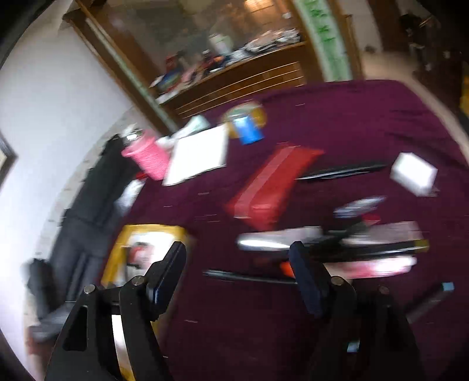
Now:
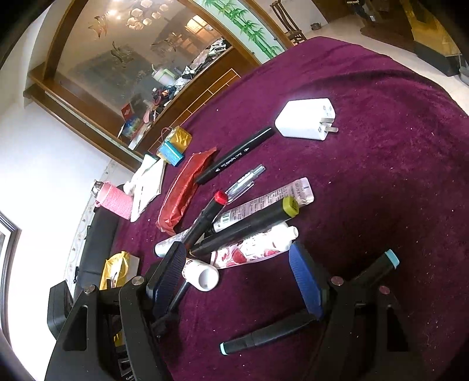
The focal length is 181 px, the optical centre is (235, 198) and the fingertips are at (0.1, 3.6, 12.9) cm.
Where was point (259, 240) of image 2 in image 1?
[387, 262]
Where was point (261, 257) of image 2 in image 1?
[386, 274]
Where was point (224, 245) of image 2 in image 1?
[355, 259]
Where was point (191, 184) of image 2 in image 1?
[293, 179]
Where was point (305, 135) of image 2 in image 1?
[409, 185]
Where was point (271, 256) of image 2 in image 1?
[390, 275]
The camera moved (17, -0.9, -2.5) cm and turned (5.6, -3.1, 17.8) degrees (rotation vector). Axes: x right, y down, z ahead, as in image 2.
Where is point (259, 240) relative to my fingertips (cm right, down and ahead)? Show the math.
In image 1: (387, 262)
Lens distortion: too large to triangulate
Depth ≈ 14.1 cm
Right of the camera = (x - centre x) × depth / focal length = (259 - 235) × 14.1 / 181 = 1.9 cm
Down from the camera = (y - centre y) × depth / focal length = (240 - 198) × 14.1 / 181 = 3.3 cm
From the fingertips = (right, down, depth) - fingertips = (1.9, 3.3, 14.1) - (0.1, 3.6, 12.9) = (1.8, -0.3, 1.2) cm
Between the fingers? maybe
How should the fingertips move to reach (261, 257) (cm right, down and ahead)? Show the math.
In image 1: (386, 274)
Lens distortion: too large to triangulate
Depth ≈ 14.2 cm
Right of the camera ≈ 2.1 cm
Down from the camera ≈ 4.9 cm
From the fingertips = (right, down, depth) - fingertips = (2.1, 4.9, 14.2) - (0.1, 3.6, 12.9) = (2.0, 1.3, 1.3) cm
Between the fingers? maybe
